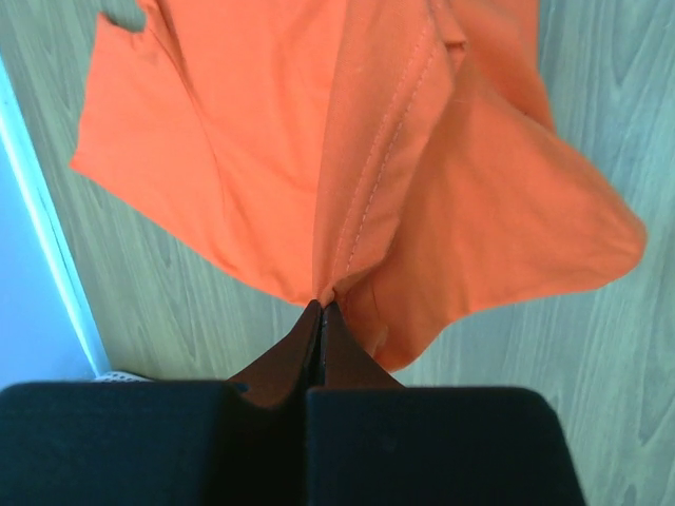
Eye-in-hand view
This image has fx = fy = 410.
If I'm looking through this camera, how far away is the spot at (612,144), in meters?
Approx. 0.263 m.
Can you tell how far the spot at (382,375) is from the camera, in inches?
Approx. 3.2 in.
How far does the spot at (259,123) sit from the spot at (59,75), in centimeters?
Approx. 20.8 cm.
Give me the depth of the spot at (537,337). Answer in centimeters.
Approx. 33.5 cm.
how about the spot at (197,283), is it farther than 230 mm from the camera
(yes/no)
Yes.
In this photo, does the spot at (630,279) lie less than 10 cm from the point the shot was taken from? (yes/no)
No.
